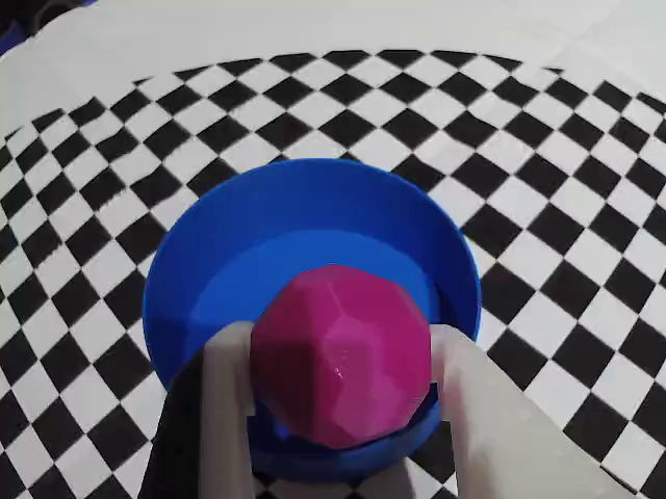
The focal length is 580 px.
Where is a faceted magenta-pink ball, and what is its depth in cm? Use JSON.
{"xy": [340, 342], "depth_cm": 10.3}
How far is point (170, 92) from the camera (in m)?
0.27
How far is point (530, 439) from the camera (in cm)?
8.0
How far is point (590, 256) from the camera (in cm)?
21.8
